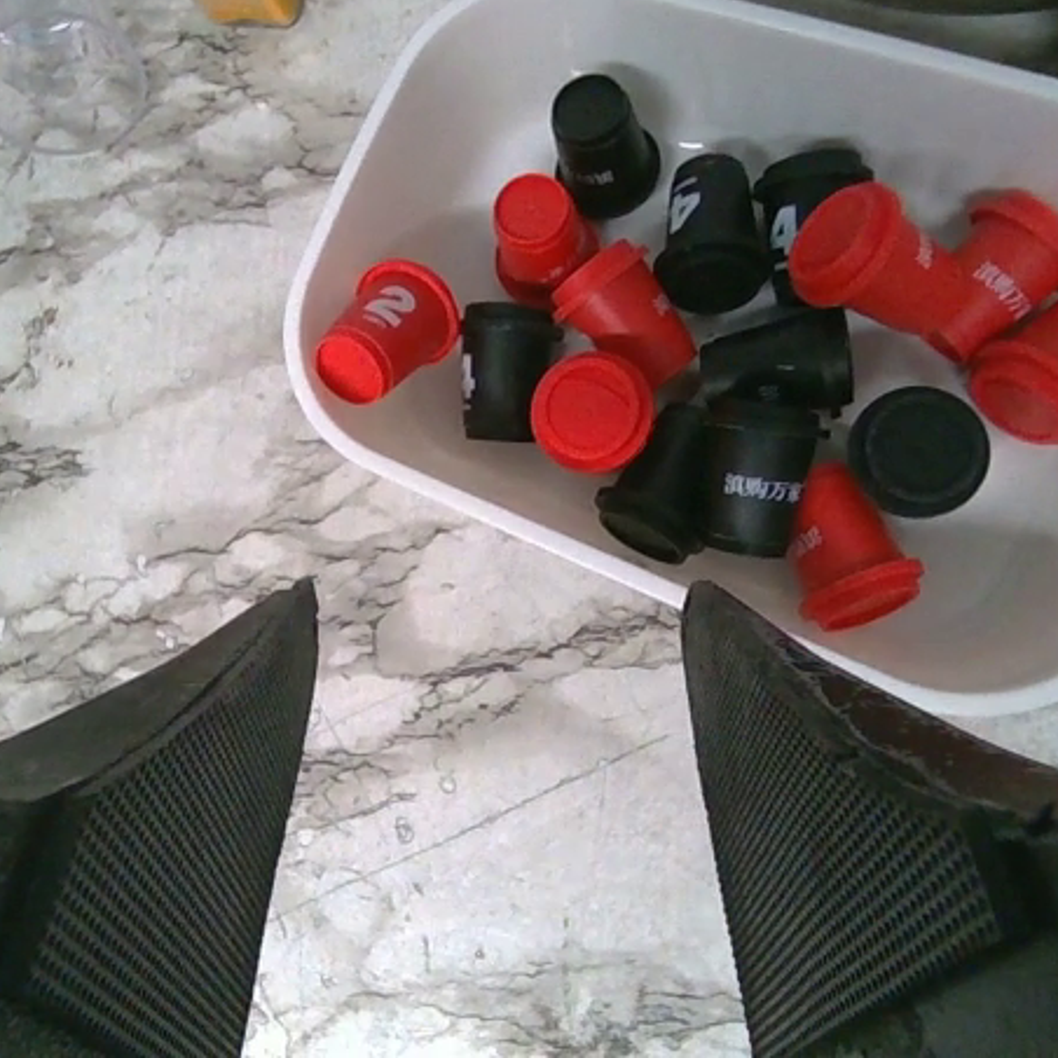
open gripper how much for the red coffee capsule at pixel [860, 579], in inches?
1.5 in.
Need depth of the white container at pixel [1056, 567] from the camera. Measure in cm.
25.8 cm.
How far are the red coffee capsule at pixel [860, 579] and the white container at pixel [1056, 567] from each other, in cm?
5.9 cm.
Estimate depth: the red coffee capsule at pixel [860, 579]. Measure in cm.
25.2 cm.
